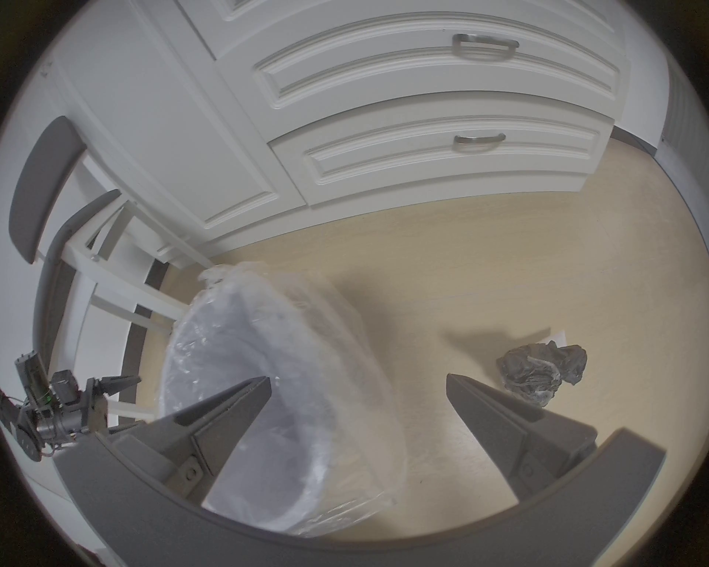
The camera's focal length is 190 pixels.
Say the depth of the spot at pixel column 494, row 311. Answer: 299 mm
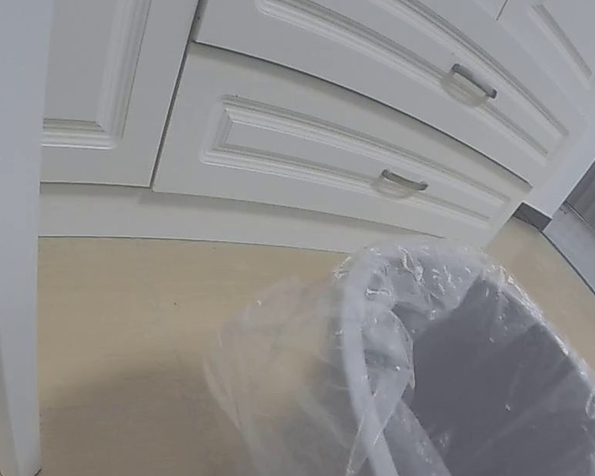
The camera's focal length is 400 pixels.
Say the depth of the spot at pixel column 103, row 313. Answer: 398 mm
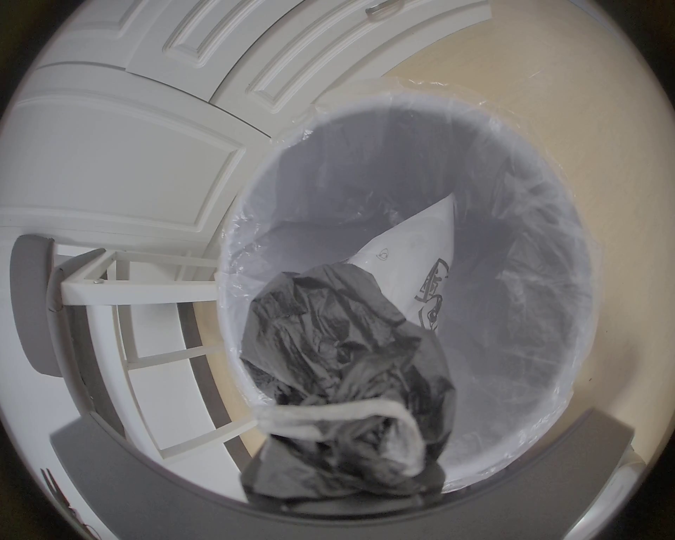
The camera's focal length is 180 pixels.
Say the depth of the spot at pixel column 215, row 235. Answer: 547 mm
